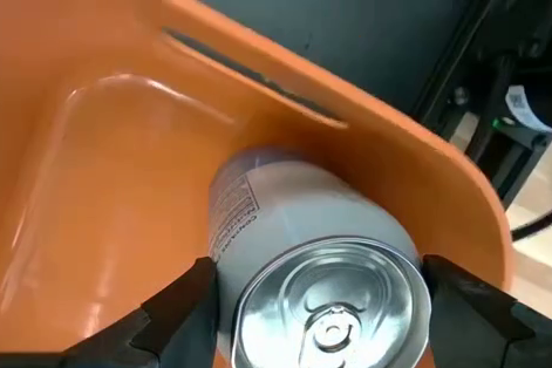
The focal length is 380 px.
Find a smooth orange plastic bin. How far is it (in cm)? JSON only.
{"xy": [75, 122], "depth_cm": 18.6}
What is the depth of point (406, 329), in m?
0.098
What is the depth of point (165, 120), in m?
0.191
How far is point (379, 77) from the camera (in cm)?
19.8
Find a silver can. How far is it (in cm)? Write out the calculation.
Position in the image: (326, 306)
Edges: (220, 290), (417, 271)
Size in pixels = sqrt((417 - 220)^2 + (290 - 271)^2) = 198 px
True size ≈ 4.8 cm
Distance = focal length * true size / size in pixels = 380 * 4.8 / 198 = 9.2 cm
